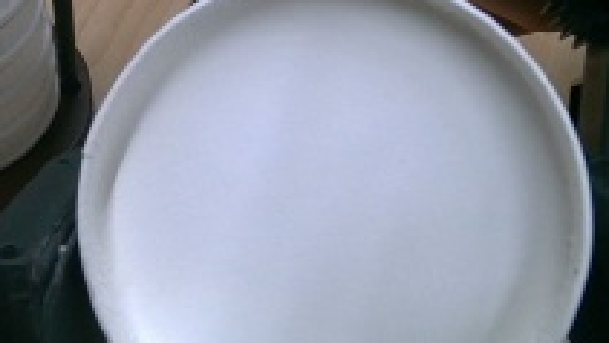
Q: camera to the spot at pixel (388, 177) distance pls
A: Roughly 0.073 m.
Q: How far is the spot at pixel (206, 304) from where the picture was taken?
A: Roughly 0.073 m.
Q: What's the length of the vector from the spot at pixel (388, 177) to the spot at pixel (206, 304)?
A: Roughly 0.026 m.
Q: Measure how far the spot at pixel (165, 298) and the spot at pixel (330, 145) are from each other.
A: Roughly 0.026 m.
